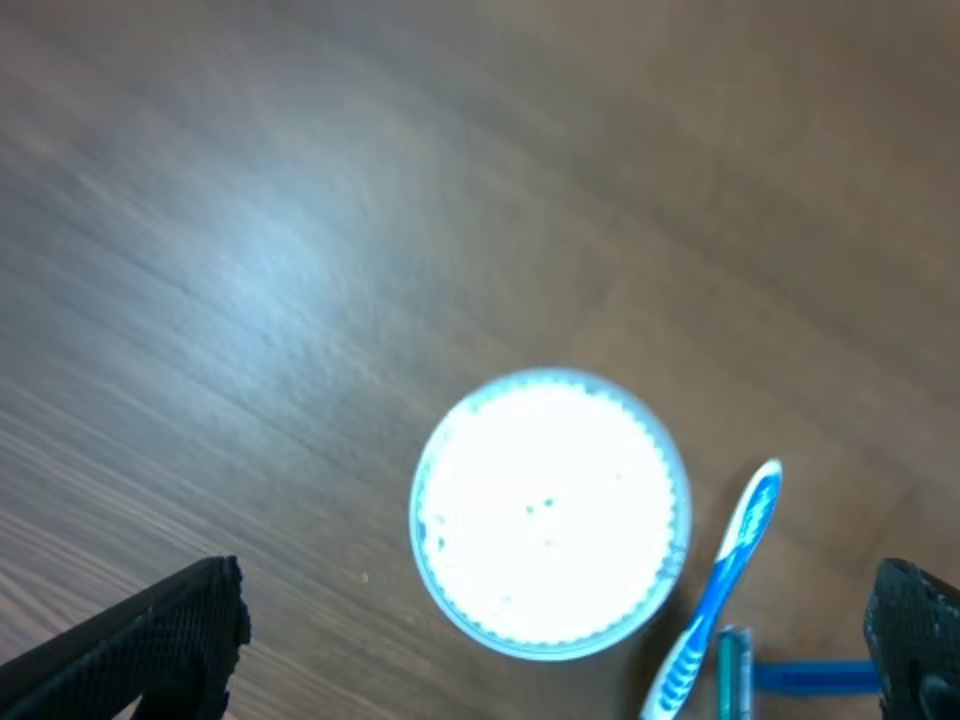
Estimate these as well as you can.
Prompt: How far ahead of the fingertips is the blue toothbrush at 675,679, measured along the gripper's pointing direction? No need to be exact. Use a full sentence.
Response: Along the tool axis, the blue toothbrush at 675,679 sits beyond the tool tip by 0.10 m.

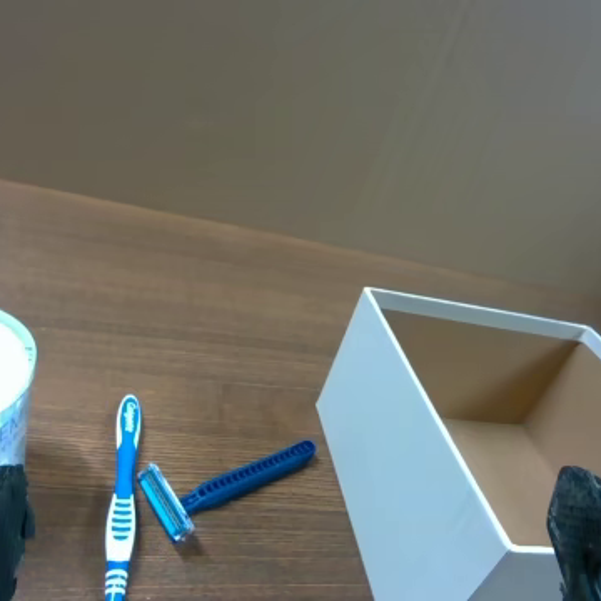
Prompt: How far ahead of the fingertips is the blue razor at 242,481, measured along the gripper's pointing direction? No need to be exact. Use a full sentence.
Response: Along the tool axis, the blue razor at 242,481 sits beyond the tool tip by 0.16 m.

